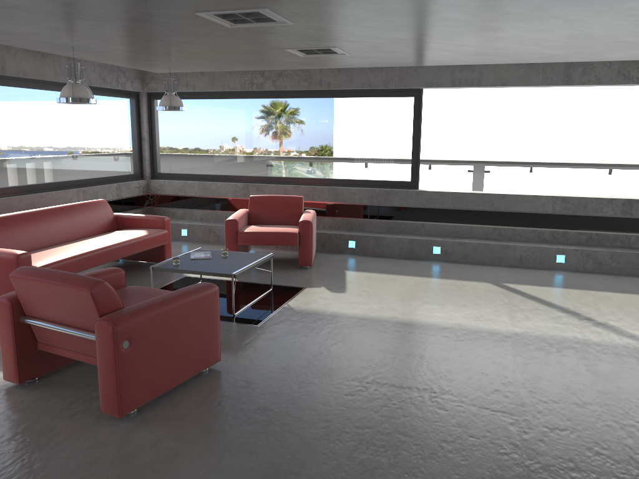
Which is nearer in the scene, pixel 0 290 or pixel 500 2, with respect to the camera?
pixel 500 2

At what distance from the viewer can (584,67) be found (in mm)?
7367

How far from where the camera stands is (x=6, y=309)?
3.78 meters

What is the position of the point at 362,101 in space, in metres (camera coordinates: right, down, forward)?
(0.66, -2.12, 8.52)

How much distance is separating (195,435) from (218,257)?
3.05m

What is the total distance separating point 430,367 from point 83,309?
2564 millimetres

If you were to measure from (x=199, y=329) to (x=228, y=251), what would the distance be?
2.52m

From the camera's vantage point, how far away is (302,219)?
7347 millimetres

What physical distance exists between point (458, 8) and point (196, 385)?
3.21 m

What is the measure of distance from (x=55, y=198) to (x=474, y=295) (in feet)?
18.8

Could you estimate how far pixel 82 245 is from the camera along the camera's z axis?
247 inches

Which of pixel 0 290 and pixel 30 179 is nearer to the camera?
pixel 0 290

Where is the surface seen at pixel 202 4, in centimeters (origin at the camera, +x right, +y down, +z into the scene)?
(-79, -159, 374)

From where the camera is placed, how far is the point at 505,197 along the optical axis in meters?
7.96

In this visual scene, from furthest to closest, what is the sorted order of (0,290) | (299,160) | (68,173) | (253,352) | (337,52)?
(299,160), (68,173), (337,52), (0,290), (253,352)

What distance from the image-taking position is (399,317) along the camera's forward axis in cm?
552

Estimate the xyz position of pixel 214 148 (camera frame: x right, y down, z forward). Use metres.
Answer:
(-1.79, -1.55, 9.41)

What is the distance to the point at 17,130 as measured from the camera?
7190mm

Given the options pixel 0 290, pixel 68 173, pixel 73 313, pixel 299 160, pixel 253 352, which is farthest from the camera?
pixel 299 160

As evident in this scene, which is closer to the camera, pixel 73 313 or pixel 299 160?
pixel 73 313

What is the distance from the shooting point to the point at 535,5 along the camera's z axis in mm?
3665

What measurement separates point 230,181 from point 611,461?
7331 millimetres

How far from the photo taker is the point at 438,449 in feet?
10.5
